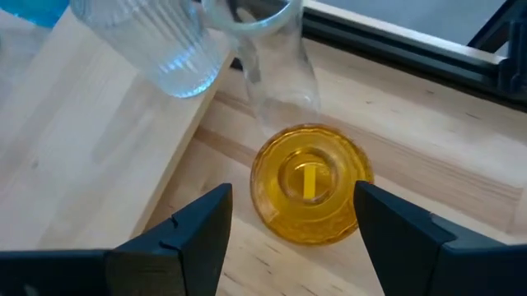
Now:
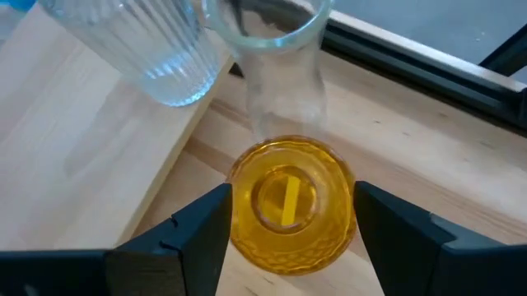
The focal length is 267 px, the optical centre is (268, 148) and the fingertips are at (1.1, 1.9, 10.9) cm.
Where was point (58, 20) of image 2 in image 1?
[87, 25]
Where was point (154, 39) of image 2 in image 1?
[165, 37]
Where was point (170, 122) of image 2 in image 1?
[181, 112]
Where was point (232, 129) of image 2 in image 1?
[236, 117]
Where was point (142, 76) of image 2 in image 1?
[155, 71]
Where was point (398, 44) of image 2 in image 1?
[383, 29]
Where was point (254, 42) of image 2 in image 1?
[245, 25]
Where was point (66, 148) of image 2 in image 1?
[91, 141]
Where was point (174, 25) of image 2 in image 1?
[181, 24]
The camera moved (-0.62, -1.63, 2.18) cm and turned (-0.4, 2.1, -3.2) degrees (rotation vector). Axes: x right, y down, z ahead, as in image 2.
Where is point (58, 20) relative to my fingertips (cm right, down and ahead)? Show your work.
In image 1: (87, 25)
Lens distortion: small
Corrected for the turn = (87, 25) rotated by (0.4, -2.1, 3.2) degrees = (79, 9)
Parallax in x = 79 − 58 = 21 px
Pixels from centre = 79 − 268 = -189 px
Depth = (focal length × move right − pixels from centre × move ahead) / parallax = (267 × (-0.62) − (-189) × 2.18) / 21 = (-165.54 − (-412.02)) / 21 = 246.48 / 21 = 11.7 cm
Right of the camera = (x − centre x) × depth / focal length = (58 − 268) × 11.7 / 267 = -9.2 cm
Down from the camera = (y − centre y) × depth / focal length = (20 − 148) × 11.7 / 267 = -5.6 cm
Offset = (right, down, depth) − fingertips = (-9.2, -5.6, 11.7) − (1.1, 1.9, 10.9) = (-10.3, -7.5, 0.8) cm
Between the fingers? no
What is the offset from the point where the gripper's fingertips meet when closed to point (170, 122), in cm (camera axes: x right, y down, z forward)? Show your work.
In image 1: (181, 112)
Lens distortion: small
Corrected for the turn = (181, 112) rotated by (0.4, -2.1, 3.2) degrees = (172, 104)
Parallax in y = 104 − 122 = -18 px
Pixels from centre = 104 − 148 = -44 px
Depth = (focal length × move down − pixels from centre × move ahead) / parallax = (267 × (-1.63) − (-44) × 2.18) / (-18) = (-435.21 − (-95.92)) / (-18) = -339.29 / (-18) = 18.8 cm
Right of the camera = (x − centre x) × depth / focal length = (170 − 268) × 18.8 / 267 = -6.9 cm
Down from the camera = (y − centre y) × depth / focal length = (122 − 148) × 18.8 / 267 = -1.8 cm
Offset = (right, down, depth) − fingertips = (-6.9, -1.8, 18.8) − (1.1, 1.9, 10.9) = (-8.0, -3.7, 7.9) cm
Between the fingers? no
